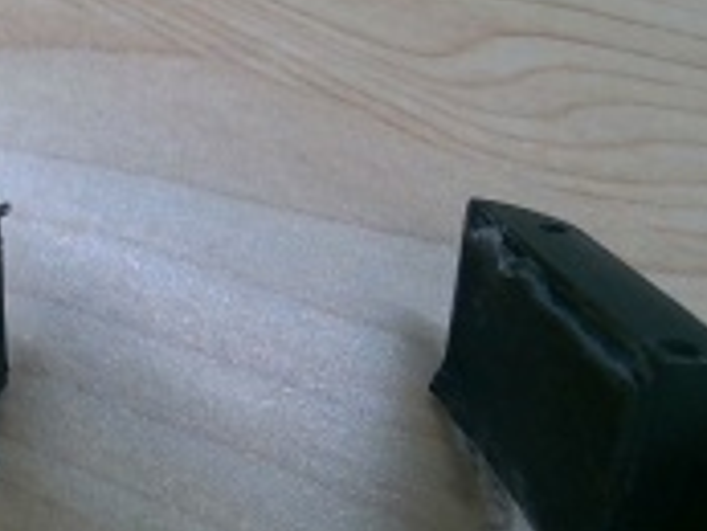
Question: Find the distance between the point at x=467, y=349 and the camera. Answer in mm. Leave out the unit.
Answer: 108

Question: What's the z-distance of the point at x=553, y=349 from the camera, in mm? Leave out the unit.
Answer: 83

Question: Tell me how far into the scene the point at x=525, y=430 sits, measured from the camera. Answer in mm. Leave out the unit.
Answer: 87

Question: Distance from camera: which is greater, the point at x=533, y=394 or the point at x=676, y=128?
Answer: point at x=676, y=128

